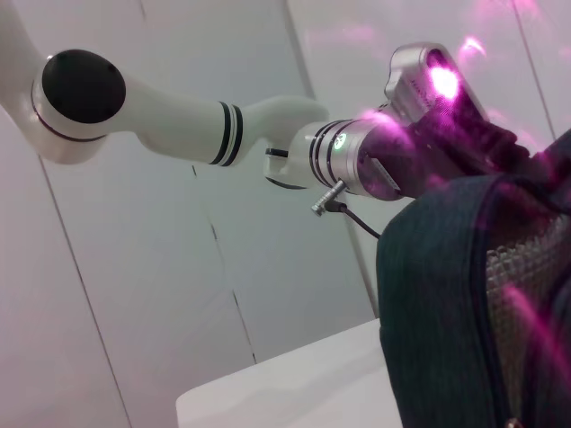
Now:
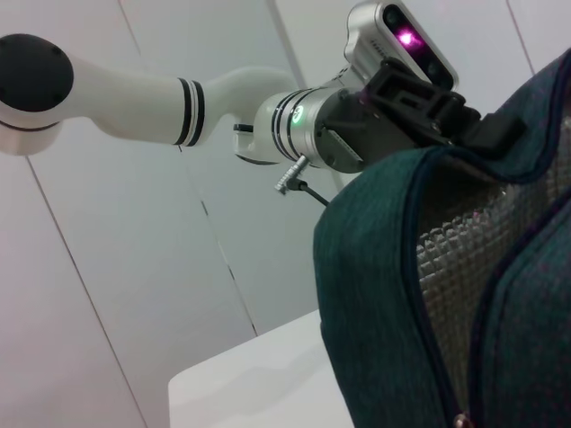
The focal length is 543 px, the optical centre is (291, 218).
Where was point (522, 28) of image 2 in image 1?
[543, 76]
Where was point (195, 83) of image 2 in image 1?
[235, 107]
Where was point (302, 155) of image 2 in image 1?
[340, 180]
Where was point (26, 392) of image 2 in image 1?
[20, 401]
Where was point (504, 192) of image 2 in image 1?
[553, 224]
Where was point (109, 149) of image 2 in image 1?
[124, 165]
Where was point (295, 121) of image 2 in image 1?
[337, 148]
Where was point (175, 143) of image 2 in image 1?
[211, 162]
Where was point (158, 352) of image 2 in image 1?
[155, 370]
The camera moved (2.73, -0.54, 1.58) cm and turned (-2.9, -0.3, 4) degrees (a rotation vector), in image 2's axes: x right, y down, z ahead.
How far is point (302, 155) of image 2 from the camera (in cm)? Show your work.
Same point in image 1: (340, 180)
Lens distortion: small
Corrected for the turn = (340, 180) rotated by (2.9, 0.3, -4) degrees = (339, 149)
Parallax in x = 339 - 302 = 37 px
Pixels from centre = 339 - 291 = 48 px
Depth = (focal length × move right - pixels from centre × move ahead) / parallax = (543 × 2.73 - 48 × 1.58) / 37 = (1482.39 - 75.84) / 37 = 1406.55 / 37 = 38.0 cm
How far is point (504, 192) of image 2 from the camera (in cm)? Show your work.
Same point in image 1: (553, 224)
Lens distortion: small
Corrected for the turn = (553, 224) rotated by (2.9, 0.3, -4) degrees = (556, 178)
Parallax in x = 556 - 504 = 52 px
Pixels from centre = 556 - 291 = 265 px
Depth = (focal length × move right - pixels from centre × move ahead) / parallax = (543 × 2.73 - 265 × 1.58) / 52 = (1482.39 - 418.7) / 52 = 1063.69 / 52 = 20.5 cm
